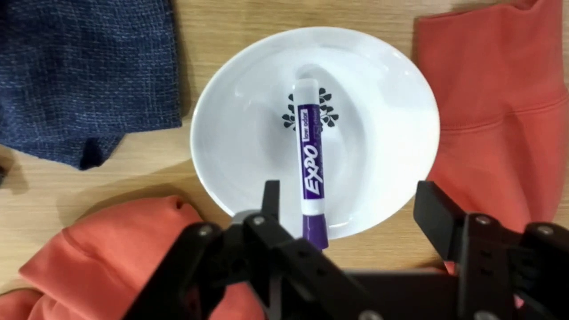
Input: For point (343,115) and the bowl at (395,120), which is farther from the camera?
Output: Point (343,115).
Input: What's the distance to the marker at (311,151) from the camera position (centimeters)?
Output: 22.0 centimeters.
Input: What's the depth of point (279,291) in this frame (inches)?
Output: 4.0 inches.
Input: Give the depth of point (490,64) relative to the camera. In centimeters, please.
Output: 21.8 centimeters.
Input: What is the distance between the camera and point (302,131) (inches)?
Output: 8.7 inches.
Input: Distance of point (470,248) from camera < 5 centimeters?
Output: No.
